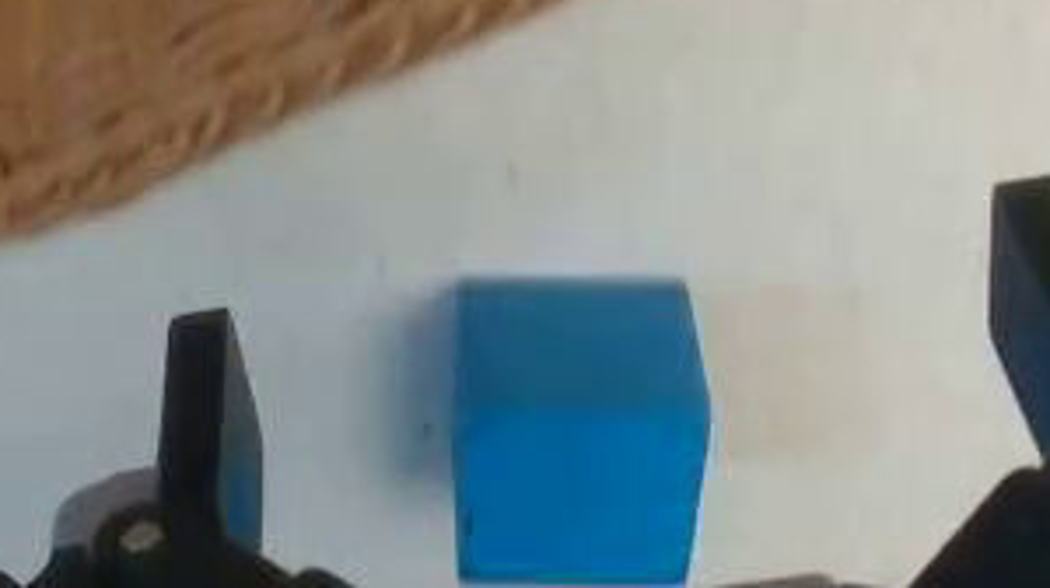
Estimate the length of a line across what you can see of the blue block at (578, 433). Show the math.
Physical span ≈ 5.2 cm
Edges: (449, 433), (708, 433)
Apparent span = 708 - 449 = 259 px
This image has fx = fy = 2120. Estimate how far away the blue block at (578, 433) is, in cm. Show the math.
Depth = focal length · physical span / apparent span = 2120 · 5.2 / 259 = 42.6 cm
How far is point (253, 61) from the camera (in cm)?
35.9
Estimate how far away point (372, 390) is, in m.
0.484
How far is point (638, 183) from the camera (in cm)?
44.7
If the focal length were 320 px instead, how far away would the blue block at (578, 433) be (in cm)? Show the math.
Depth = focal length · physical span / apparent span = 320 · 5.2 / 259 = 6.4 cm
